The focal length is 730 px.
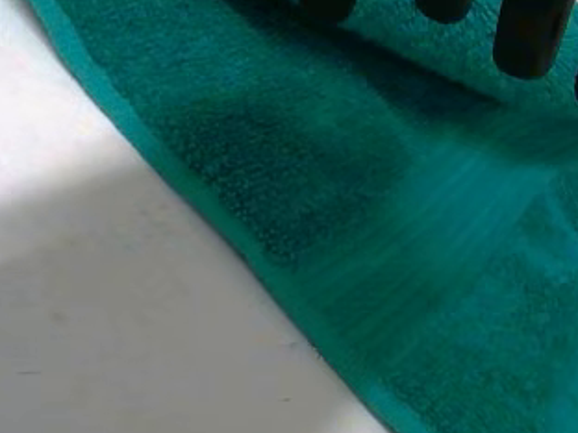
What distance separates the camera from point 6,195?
164 millimetres

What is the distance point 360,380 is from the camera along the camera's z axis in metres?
0.180

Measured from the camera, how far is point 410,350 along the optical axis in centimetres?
19.4

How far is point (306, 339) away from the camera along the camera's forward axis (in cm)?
18.1

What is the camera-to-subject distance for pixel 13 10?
0.201 meters

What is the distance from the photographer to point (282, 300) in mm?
183

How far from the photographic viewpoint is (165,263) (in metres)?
0.175

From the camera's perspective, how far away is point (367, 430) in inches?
6.84

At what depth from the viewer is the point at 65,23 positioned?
7.98 inches
